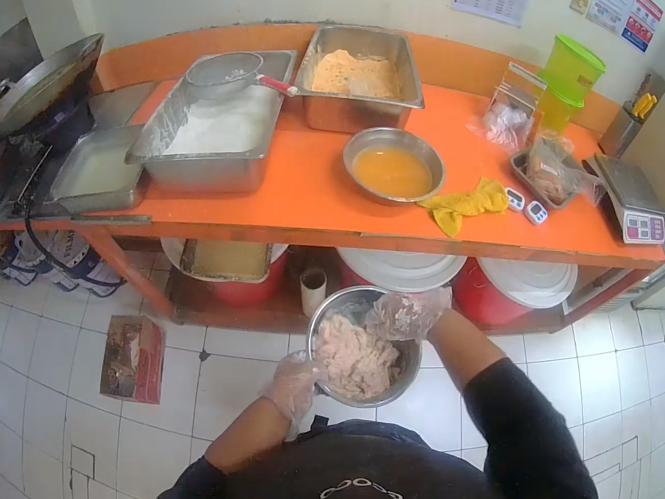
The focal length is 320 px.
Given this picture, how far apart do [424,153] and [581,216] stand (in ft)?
1.685

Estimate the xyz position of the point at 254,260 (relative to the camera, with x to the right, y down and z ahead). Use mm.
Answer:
(-238, 34, 963)

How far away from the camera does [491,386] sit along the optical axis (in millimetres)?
339

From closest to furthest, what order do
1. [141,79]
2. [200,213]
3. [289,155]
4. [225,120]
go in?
[200,213], [289,155], [225,120], [141,79]

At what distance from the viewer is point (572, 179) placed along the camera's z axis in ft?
2.453

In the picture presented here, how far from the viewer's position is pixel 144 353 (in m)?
1.117

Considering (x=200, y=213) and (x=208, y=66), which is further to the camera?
(x=208, y=66)

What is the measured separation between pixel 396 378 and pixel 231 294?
978 millimetres

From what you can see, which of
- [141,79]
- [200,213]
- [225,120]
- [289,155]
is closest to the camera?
[200,213]

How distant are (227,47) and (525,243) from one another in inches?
45.00

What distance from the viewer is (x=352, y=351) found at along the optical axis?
0.496 metres

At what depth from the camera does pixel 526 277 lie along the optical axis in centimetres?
100.0

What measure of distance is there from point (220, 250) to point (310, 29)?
32.67 inches

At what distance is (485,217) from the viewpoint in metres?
0.705

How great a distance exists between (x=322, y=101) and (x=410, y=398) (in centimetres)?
119.5

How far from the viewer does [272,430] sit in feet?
1.154

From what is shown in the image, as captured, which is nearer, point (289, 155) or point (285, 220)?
point (285, 220)

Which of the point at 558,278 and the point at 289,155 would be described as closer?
the point at 289,155

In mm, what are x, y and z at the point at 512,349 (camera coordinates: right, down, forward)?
(900, 493, 1367)

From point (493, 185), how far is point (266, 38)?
2.924 feet

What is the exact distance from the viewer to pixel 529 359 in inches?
52.67

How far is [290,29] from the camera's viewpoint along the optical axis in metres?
0.944

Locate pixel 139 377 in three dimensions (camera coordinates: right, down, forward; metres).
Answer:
(-0.795, 0.517, 1.060)
